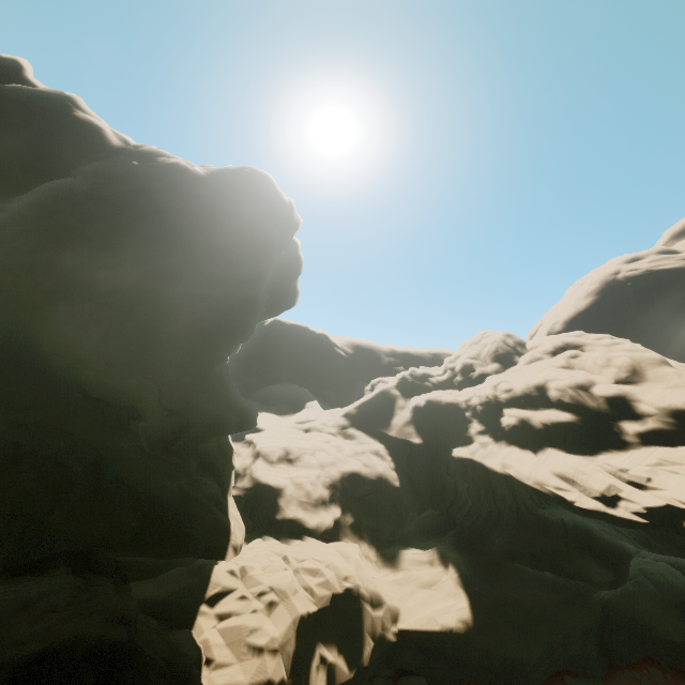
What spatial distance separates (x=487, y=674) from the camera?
2036 centimetres

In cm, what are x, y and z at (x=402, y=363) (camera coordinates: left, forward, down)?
(-1301, 7369, 449)

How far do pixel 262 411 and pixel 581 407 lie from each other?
30454 millimetres

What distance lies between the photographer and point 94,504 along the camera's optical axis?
11609 millimetres

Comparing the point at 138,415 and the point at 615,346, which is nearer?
the point at 138,415

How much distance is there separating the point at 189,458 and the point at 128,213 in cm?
1233

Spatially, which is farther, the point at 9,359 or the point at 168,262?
the point at 168,262

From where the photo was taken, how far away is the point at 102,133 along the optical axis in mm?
22234

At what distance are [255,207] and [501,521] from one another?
29.2 meters

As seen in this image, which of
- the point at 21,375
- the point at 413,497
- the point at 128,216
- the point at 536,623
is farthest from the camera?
the point at 413,497

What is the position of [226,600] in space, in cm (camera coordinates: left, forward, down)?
(565, 1667, 1258)

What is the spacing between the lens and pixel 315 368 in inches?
2479

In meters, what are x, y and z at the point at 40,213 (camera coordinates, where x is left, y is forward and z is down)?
(13.43, 15.21, -5.73)

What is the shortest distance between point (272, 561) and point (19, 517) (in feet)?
42.3

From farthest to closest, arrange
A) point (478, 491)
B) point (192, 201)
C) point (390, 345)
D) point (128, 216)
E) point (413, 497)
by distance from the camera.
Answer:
point (390, 345) > point (413, 497) > point (478, 491) > point (192, 201) > point (128, 216)

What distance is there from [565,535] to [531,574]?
15.0 feet

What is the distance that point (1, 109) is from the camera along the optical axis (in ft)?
63.8

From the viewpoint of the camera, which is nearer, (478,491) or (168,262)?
(168,262)

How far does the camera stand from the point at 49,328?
46.5 ft

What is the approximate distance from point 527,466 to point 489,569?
8.75m

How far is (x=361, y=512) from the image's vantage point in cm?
2808

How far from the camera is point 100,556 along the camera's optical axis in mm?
11695

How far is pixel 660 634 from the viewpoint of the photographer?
24.8 meters
